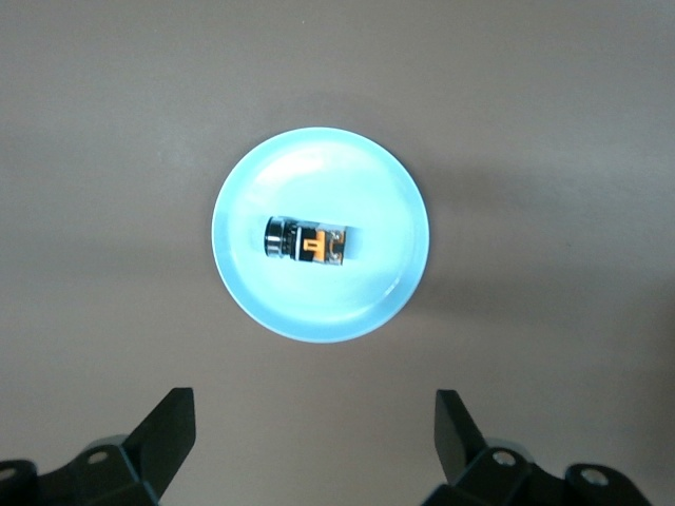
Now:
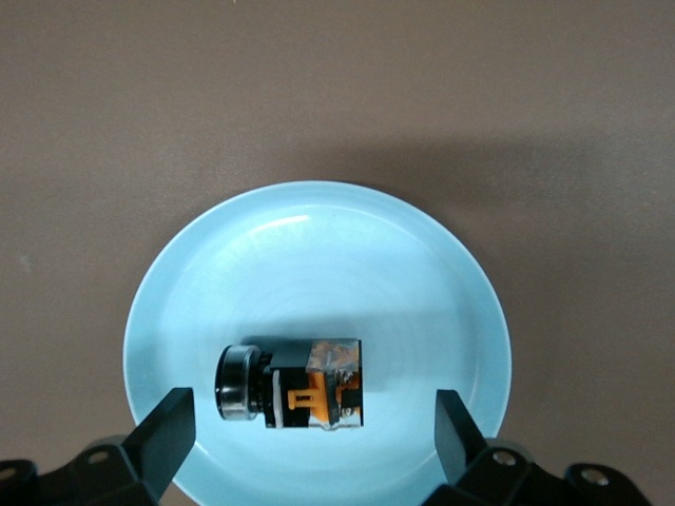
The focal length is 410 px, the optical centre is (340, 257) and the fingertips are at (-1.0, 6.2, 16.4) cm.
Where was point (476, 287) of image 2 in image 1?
[414, 201]
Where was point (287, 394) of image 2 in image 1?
[304, 241]
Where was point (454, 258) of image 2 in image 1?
[404, 183]
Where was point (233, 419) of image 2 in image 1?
[272, 255]
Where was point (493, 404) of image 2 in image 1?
[416, 268]
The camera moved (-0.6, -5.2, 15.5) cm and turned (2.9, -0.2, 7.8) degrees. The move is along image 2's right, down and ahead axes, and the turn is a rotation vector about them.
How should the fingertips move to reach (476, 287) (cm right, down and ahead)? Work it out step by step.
Match in image 1: (414, 201)
Lens distortion: small
Corrected for the turn = (414, 201) rotated by (-2.9, 0.2, -7.8) degrees = (408, 212)
Parallax in y = 212 - 287 = -75 px
Pixels from centre = 212 - 257 = -45 px
Depth = (focal length * move down - pixels from centre * move ahead) / parallax = (410 * (-5.2) - (-45) * 15.5) / (-75) = (-2132 - (-697.5)) / (-75) = -1434.5 / (-75) = 19.1 cm
Right of the camera = (x - centre x) * depth / focal length = (476 - 340) * 19.1 / 410 = 6.3 cm
Down from the camera = (y - centre y) * depth / focal length = (287 - 257) * 19.1 / 410 = 1.4 cm
From the fingertips = (right, down, depth) - fingertips = (6.3, 1.4, 19.1) - (-1.0, 6.2, 16.4) = (7.3, -4.8, 2.7) cm
Between the fingers? no
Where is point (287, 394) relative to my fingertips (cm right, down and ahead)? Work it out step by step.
Match in image 1: (304, 241)
Lens distortion: small
Corrected for the turn = (304, 241) rotated by (-2.9, 0.2, -7.8) degrees = (305, 267)
Parallax in y = 267 - 394 = -127 px
Pixels from centre = 267 - 257 = 10 px
Depth = (focal length * move down - pixels from centre * move ahead) / parallax = (410 * (-5.2) - 10 * 15.5) / (-127) = (-2132 - 155) / (-127) = -2287 / (-127) = 18.0 cm
Right of the camera = (x - centre x) * depth / focal length = (287 - 340) * 18.0 / 410 = -2.3 cm
Down from the camera = (y - centre y) * depth / focal length = (394 - 257) * 18.0 / 410 = 6.0 cm
From the fingertips = (right, down, depth) - fingertips = (-2.3, 6.0, 18.0) - (-1.0, 6.2, 16.4) = (-1.3, -0.2, 1.6) cm
Between the fingers? no
